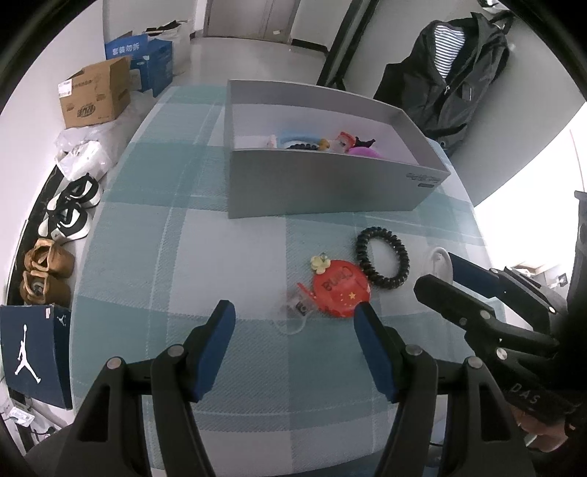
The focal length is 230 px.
Operator: How far is the point at (473, 262) from where the picture was taken? (Unit: centimeters) Digits only.
Robot: 21
Operator: Tell me the distance from the viewpoint to the point at (268, 159). (Unit: centimeters) Digits only.
Robot: 11
Operator: Quick one: depth of the point at (236, 164)? (Unit: centimeters) Digits only.
Robot: 11
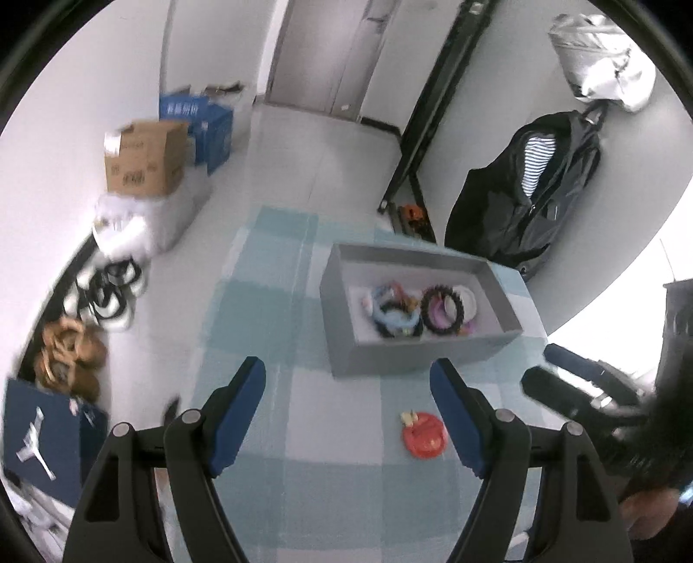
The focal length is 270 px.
Operator: How far is the point at (306, 248) from where the picture was taken? (Unit: centimeters) Digits only.
Robot: 29
Operator: Tell me the distance from the viewpoint to the point at (471, 230). (Unit: centimeters) Digits only.
Robot: 51
Operator: Quick one: depth of the point at (444, 379)? (Unit: centimeters) Digits only.
Robot: 10
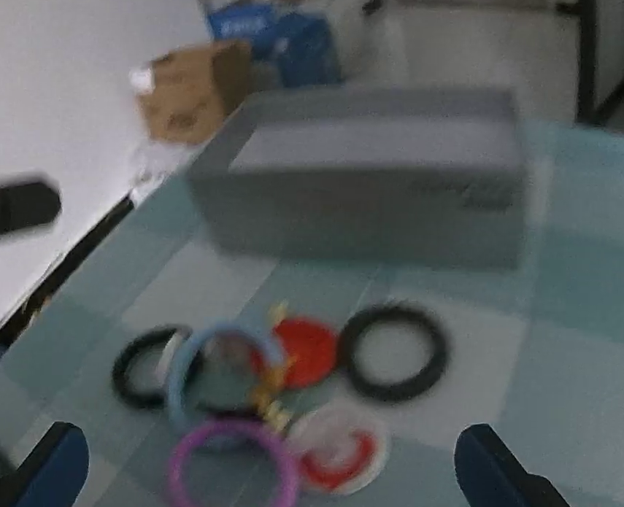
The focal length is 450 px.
Operator: How far is the point at (355, 56) from where the picture was taken? (Unit: centimeters) Digits only.
Robot: 149
Operator: Tell me the distance from the viewpoint to the point at (192, 366). (Unit: centimeters) Digits only.
Robot: 22
Operator: Quick one: depth of the point at (584, 437)? (Unit: centimeters) Digits only.
Robot: 15
